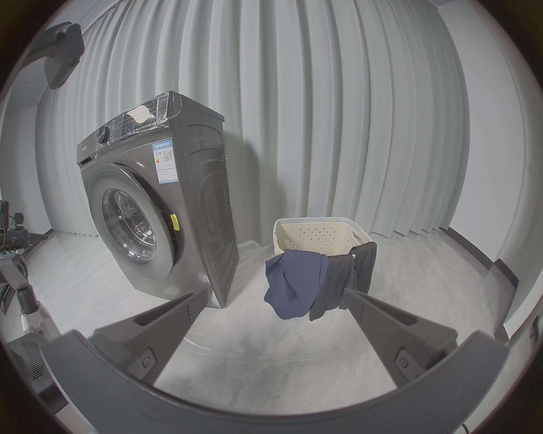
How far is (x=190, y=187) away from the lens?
0.387m

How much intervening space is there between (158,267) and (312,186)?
92.4cm

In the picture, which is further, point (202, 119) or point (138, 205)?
point (202, 119)

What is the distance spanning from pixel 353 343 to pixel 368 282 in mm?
269

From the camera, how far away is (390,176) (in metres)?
0.899

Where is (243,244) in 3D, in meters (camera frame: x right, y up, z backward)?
(-0.212, -0.207, -1.088)

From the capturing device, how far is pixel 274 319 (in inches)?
22.83

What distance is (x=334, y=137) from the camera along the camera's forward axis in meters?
0.738

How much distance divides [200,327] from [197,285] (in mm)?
218

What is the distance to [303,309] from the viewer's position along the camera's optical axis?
52.1 cm

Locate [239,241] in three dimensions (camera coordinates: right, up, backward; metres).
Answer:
(-0.240, -0.176, -1.061)

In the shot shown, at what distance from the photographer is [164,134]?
0.937 feet

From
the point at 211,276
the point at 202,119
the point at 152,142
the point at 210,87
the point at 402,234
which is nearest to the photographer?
the point at 152,142

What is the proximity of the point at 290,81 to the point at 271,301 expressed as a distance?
1.074 metres

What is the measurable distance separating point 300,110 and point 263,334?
1.092 meters

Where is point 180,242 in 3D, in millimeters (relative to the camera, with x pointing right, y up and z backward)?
(-296, -83, -429)

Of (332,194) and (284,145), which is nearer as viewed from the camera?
(284,145)

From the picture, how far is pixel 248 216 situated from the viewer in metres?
1.046

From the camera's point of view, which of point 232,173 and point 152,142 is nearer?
point 152,142

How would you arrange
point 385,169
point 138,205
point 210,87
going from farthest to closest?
point 385,169 → point 210,87 → point 138,205

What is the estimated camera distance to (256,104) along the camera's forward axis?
26.19 inches

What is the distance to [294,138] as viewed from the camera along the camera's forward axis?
76.8cm

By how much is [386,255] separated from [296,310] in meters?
0.833
